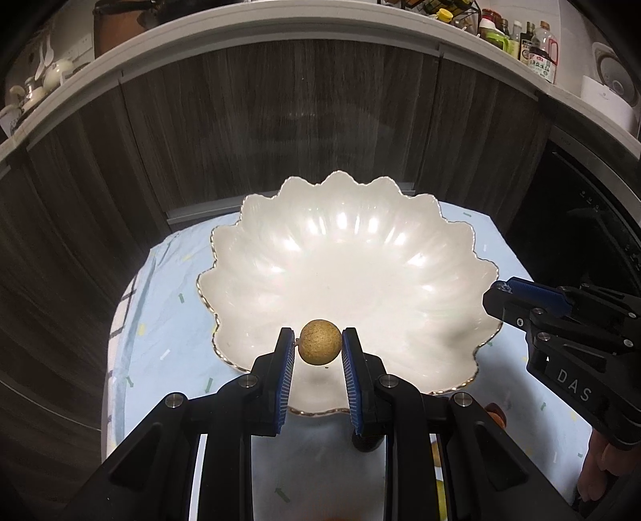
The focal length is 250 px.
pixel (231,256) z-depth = 236 millimetres
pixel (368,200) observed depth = 306 millimetres
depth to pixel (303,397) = 153 millimetres
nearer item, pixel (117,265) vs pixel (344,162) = pixel (344,162)
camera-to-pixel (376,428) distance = 65 millimetres
